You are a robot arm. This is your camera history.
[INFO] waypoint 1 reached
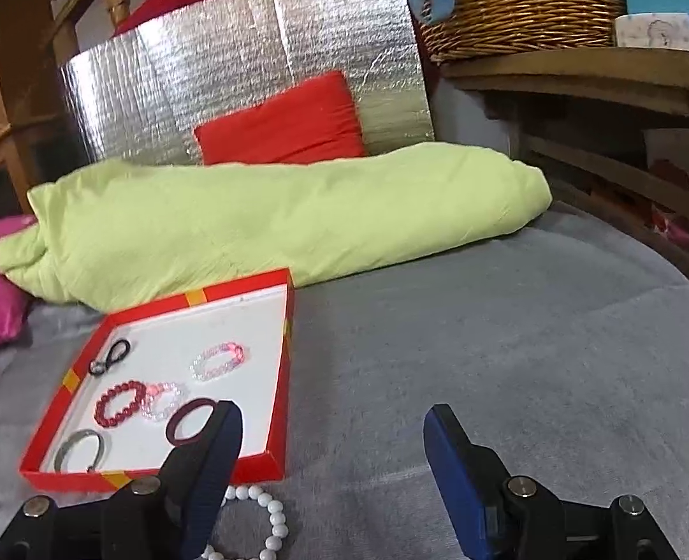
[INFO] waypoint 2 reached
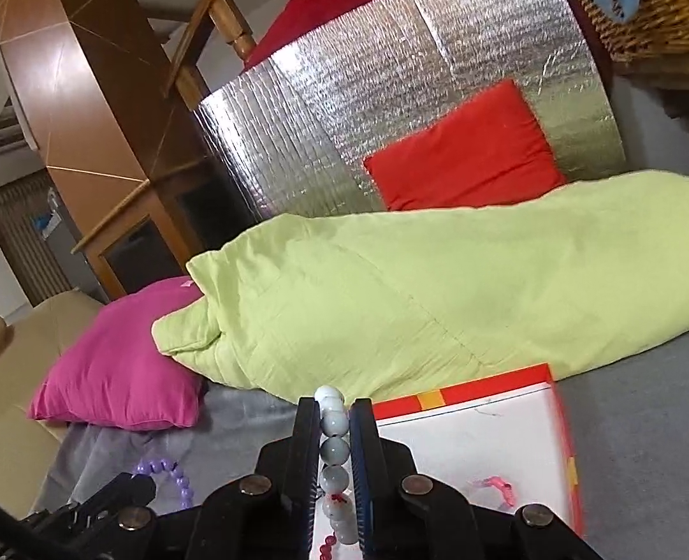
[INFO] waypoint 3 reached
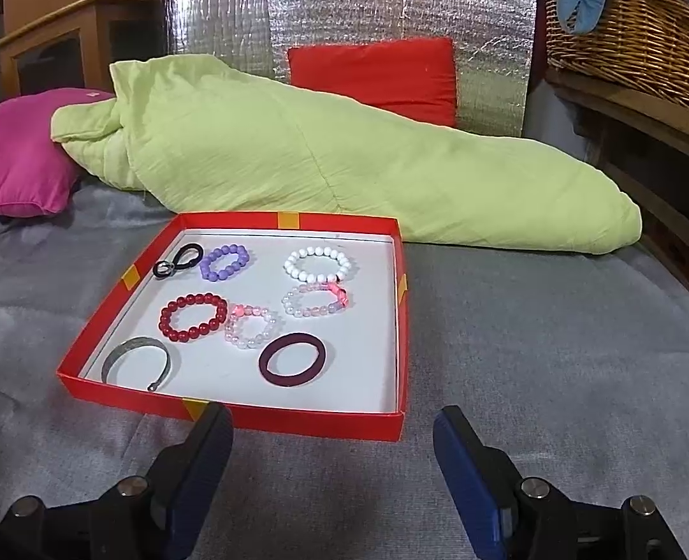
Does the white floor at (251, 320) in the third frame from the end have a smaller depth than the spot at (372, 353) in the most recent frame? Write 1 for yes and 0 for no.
0
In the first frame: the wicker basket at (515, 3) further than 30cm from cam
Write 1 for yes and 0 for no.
1
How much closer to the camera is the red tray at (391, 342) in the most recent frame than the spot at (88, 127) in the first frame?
60.3cm
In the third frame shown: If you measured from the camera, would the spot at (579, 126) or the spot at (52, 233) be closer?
The spot at (52, 233)
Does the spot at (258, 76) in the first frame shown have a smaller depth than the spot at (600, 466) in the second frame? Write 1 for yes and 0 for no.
0
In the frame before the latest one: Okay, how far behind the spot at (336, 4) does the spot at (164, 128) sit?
21.6cm
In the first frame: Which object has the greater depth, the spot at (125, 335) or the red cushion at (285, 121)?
The red cushion at (285, 121)
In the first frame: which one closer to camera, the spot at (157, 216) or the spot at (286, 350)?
The spot at (286, 350)
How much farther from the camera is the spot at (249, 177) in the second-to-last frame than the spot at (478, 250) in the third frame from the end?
55.0cm
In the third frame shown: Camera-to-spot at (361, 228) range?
44.3cm
